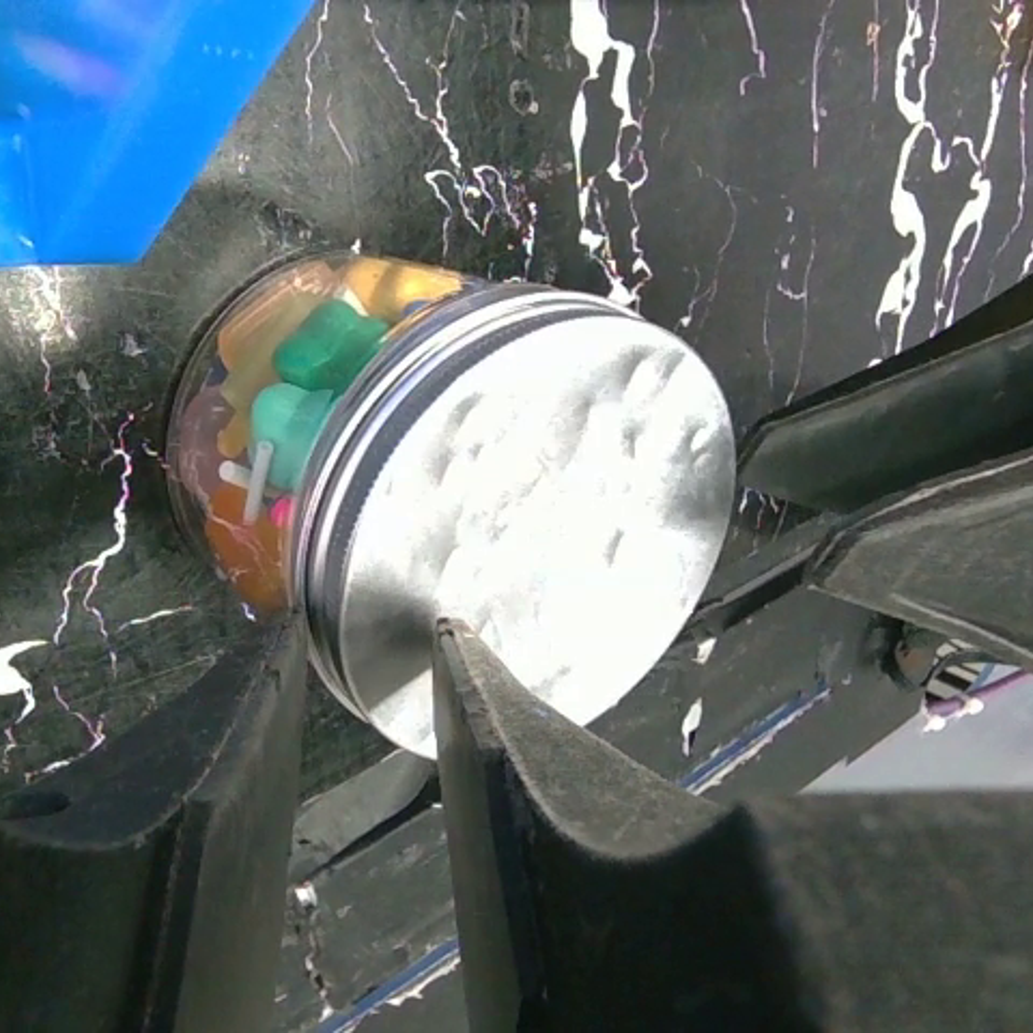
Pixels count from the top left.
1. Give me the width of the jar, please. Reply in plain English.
Around 0.105 metres, I'd say.
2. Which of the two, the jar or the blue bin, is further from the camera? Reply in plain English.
The jar is farther.
